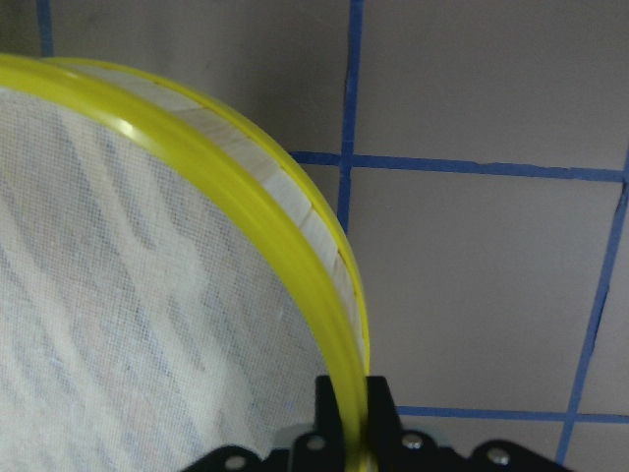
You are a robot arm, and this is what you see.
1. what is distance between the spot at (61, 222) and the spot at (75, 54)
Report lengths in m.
0.26
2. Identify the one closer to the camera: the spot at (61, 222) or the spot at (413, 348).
spot at (61, 222)
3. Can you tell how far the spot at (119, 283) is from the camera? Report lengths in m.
0.17
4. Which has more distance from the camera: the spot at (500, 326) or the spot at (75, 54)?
spot at (500, 326)
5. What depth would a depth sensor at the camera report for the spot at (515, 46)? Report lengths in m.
0.35
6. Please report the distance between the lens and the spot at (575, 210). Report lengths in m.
0.39
